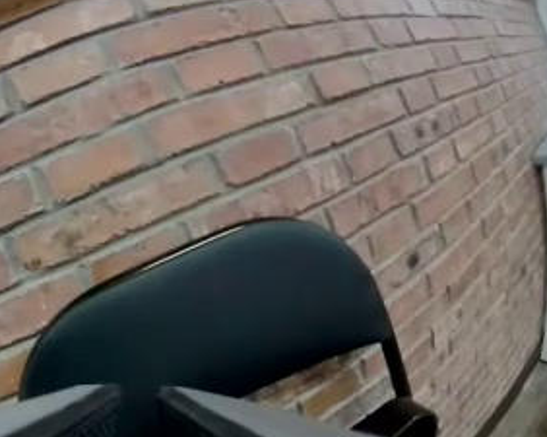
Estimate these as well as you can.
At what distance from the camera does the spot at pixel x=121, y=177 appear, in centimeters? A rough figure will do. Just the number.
28
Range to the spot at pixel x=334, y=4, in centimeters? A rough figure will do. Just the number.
46
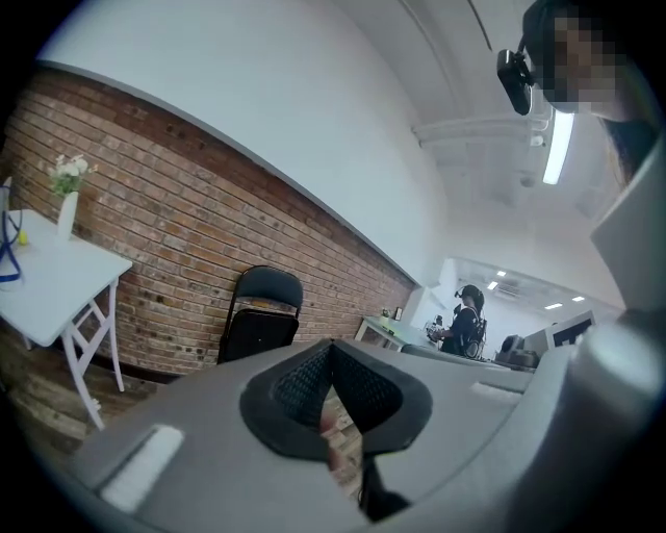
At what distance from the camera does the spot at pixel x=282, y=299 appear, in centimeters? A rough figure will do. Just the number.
93
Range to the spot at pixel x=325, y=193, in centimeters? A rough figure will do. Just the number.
85
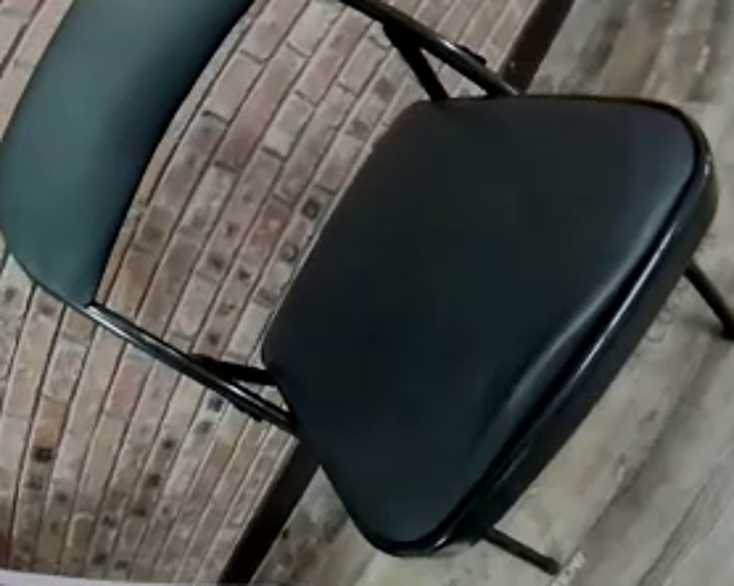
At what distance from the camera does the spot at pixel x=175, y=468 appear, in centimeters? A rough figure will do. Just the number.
73
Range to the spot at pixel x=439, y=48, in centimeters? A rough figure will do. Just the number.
40
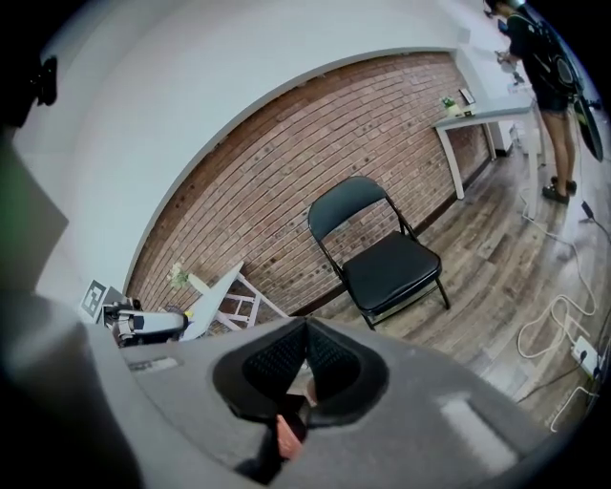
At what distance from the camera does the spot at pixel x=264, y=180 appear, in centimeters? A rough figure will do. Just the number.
84
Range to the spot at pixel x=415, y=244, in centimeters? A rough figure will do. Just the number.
59
